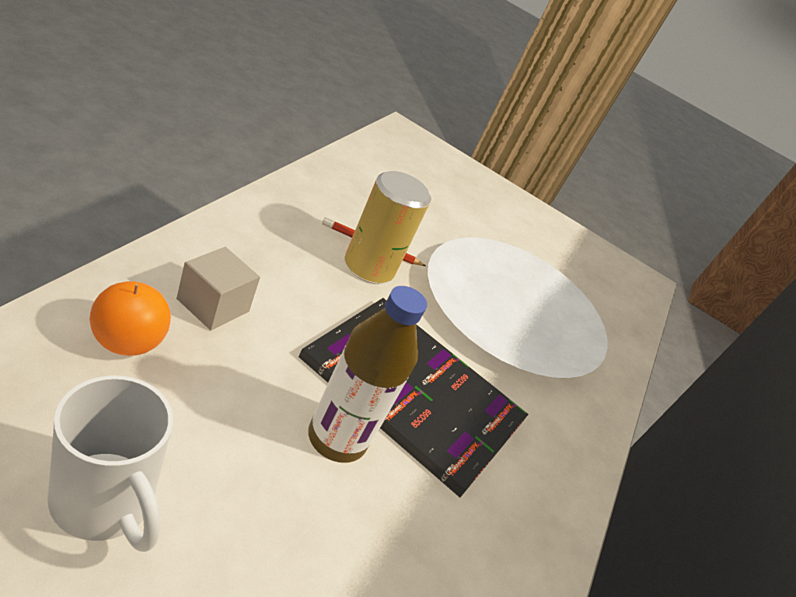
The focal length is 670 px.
Which has the larger distance to the camera, the book at [434, 406] or the surface at [378, 390]?
book at [434, 406]
Depth check: which is nearer the camera, the plate at [518, 307] or the can at [387, 226]?
can
Is the gap between the camera and the mug at [109, 434] smaller than 1000 millimeters?
Yes
From the viewpoint of this shot, is the surface at [187, 535] under 700 millimeters away?
Yes
